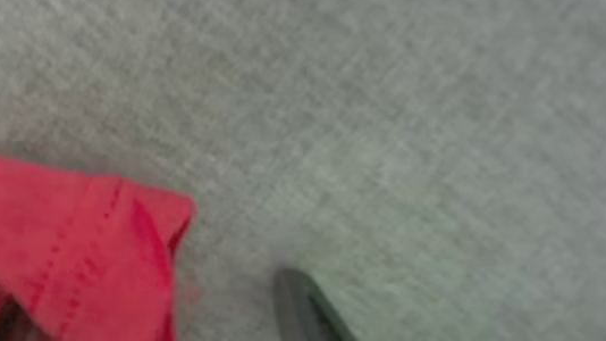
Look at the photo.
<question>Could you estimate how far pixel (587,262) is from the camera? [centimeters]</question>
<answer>About 11.8cm</answer>
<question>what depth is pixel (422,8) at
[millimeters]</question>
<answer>About 97mm</answer>
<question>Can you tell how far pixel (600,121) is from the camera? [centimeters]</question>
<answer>About 11.3cm</answer>
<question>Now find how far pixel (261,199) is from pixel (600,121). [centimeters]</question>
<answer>About 6.1cm</answer>
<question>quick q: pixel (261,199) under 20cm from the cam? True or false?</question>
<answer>True</answer>
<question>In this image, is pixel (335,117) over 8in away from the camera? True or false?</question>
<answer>False</answer>
